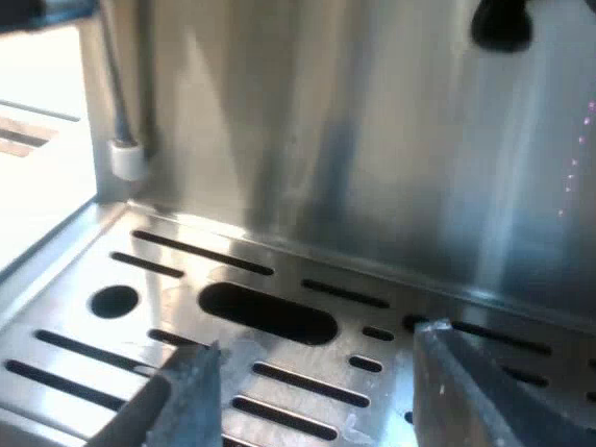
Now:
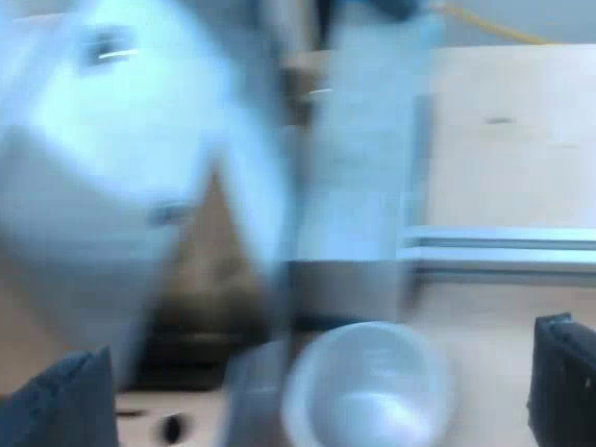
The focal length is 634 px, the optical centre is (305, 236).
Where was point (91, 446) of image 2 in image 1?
on the gripper
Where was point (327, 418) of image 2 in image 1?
out of view
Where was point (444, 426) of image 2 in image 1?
out of view
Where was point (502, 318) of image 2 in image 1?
out of view
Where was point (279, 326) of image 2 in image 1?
out of view
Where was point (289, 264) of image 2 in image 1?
out of view
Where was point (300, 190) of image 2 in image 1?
out of view
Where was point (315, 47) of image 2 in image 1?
out of view
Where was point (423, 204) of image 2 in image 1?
out of view
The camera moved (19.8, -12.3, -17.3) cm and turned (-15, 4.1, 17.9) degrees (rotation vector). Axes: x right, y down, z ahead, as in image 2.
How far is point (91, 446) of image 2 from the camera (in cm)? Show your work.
Same point in image 1: it moves with the camera, so can't triangulate
Depth ~ 9.2 cm
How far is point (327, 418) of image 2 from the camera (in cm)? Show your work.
Same point in image 1: out of view, so can't triangulate
Depth ~ 36.8 cm
